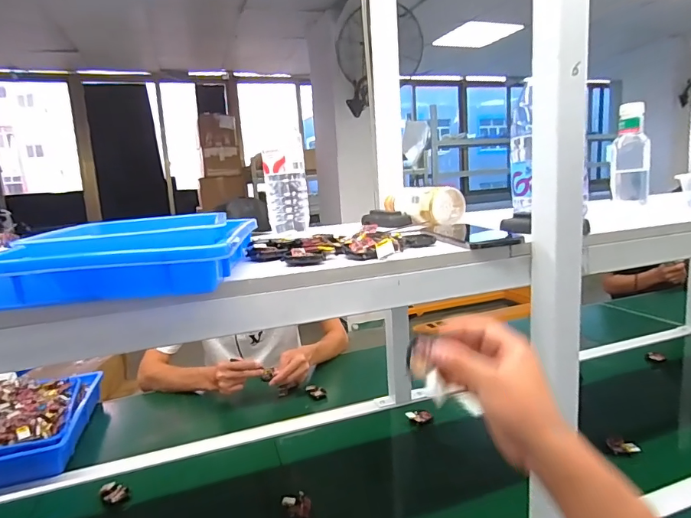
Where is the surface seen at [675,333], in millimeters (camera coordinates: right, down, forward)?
(895, 203, 1207)

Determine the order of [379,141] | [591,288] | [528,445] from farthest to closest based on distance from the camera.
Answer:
1. [591,288]
2. [379,141]
3. [528,445]

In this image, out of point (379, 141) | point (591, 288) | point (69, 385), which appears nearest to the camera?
point (379, 141)

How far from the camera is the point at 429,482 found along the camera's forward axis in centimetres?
102.8

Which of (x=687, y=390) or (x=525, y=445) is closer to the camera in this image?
(x=525, y=445)

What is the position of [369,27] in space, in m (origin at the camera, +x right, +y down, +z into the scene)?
(0.047, -0.469, 0.866)

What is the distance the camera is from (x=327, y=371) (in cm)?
120.6

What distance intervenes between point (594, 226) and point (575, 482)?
28.54 inches

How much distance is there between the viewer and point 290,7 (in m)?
2.556

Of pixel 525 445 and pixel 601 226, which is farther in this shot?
pixel 601 226

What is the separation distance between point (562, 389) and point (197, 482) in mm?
598

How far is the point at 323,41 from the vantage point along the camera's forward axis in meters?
2.648

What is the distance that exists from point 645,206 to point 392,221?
500 millimetres

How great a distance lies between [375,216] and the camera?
2.513ft

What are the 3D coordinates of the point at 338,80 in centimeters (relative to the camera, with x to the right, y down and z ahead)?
(-4.5, -110.7, 266.1)

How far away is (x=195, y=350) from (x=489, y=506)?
853 mm

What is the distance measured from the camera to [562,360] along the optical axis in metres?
0.520

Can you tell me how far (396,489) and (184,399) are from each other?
554 mm

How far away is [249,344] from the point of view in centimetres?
122.7

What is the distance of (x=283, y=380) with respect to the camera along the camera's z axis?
981mm

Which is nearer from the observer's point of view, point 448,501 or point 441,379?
point 441,379

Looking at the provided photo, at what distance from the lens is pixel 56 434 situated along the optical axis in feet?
2.597

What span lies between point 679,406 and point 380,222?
1.087 metres
